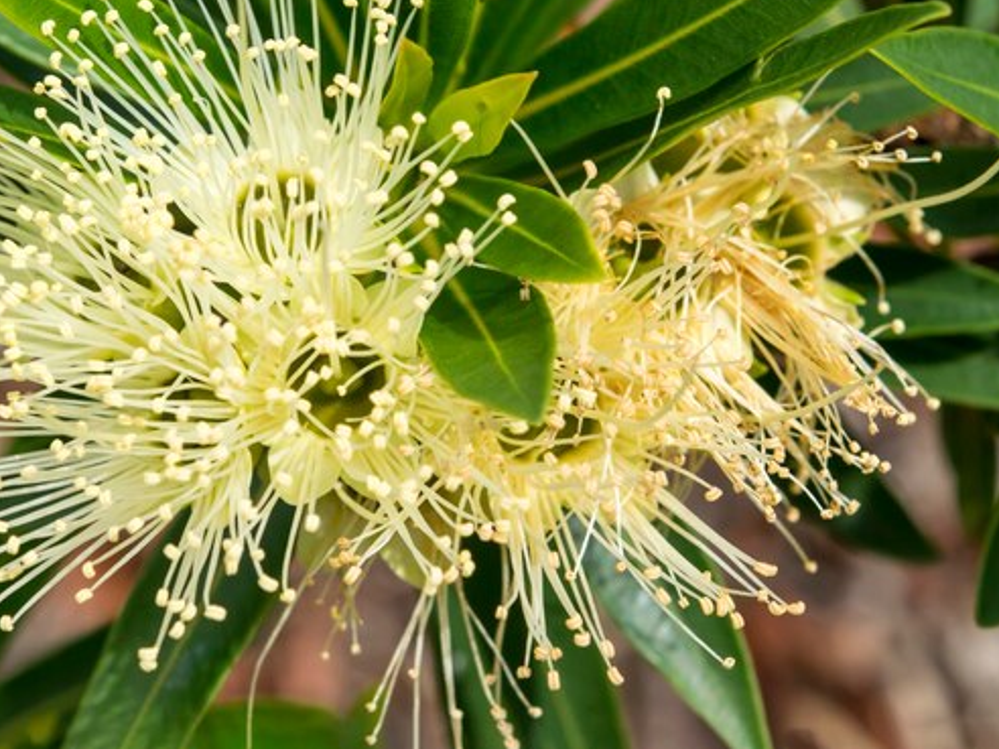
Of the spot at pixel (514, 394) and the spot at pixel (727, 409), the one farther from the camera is the spot at pixel (727, 409).
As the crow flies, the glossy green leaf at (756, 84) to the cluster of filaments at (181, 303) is 49 mm.
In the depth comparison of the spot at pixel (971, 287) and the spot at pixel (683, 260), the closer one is the spot at pixel (683, 260).
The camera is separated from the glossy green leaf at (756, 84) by 166 mm.
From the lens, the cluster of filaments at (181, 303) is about 170 mm away.
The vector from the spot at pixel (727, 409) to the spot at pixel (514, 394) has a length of 33 mm.
